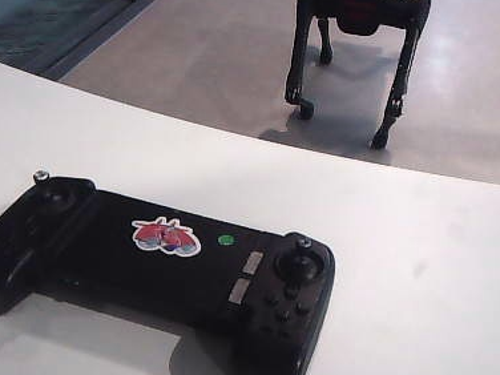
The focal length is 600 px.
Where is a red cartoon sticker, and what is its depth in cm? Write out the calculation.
Location: (173, 238)
Edges: (136, 230), (199, 241)
Apparent size = √((199 - 136)² + (241 - 230)²) = 64 px
Actual size ≈ 4.2 cm
Depth = focal length × actual size / apparent size = 600 × 4.2 / 64 = 39.4 cm
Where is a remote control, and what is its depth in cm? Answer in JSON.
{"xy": [84, 245], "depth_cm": 38.0}
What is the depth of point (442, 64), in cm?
205.5
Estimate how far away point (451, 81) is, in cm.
197.4
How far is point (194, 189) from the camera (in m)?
0.468
